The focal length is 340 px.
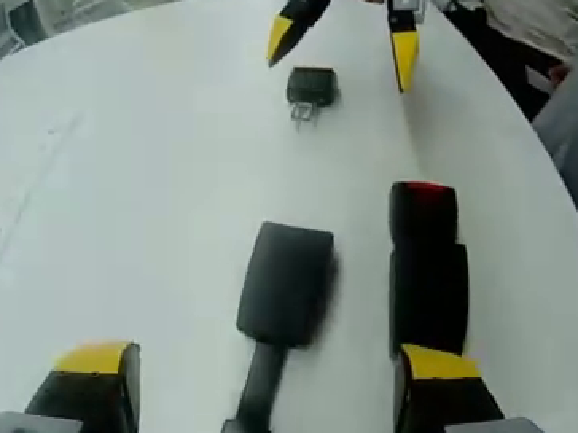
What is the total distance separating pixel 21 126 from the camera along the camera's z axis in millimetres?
402

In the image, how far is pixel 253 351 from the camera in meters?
0.208

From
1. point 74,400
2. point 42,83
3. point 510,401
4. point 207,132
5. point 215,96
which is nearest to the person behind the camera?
point 74,400

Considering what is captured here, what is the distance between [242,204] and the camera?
280 mm

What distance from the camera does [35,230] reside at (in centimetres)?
27.7

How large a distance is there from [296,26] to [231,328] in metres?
0.264

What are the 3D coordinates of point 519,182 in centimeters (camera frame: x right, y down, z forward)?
(22.4, -2.8, 27.1)

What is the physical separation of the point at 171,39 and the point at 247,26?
5.44 inches

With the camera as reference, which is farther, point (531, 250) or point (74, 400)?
point (531, 250)

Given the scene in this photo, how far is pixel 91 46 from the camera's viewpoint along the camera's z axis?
0.561 metres

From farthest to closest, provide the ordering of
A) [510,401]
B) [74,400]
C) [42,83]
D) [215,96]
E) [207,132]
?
[42,83] > [215,96] > [207,132] > [510,401] > [74,400]

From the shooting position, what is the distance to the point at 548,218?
0.801 feet

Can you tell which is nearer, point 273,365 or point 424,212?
point 273,365

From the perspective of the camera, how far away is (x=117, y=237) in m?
0.266

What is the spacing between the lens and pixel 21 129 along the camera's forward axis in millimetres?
398

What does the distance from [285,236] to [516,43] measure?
2.979 ft

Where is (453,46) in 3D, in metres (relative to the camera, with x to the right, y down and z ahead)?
(0.258, -0.252, 0.429)

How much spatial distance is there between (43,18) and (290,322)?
14.248 ft

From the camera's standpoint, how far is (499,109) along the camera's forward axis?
0.336 metres

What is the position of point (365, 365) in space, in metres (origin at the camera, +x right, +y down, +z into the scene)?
(0.049, 0.095, 0.197)

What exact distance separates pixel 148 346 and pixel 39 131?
38.2cm

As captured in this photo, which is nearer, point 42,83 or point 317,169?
point 317,169

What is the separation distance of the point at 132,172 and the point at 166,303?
5.94 inches
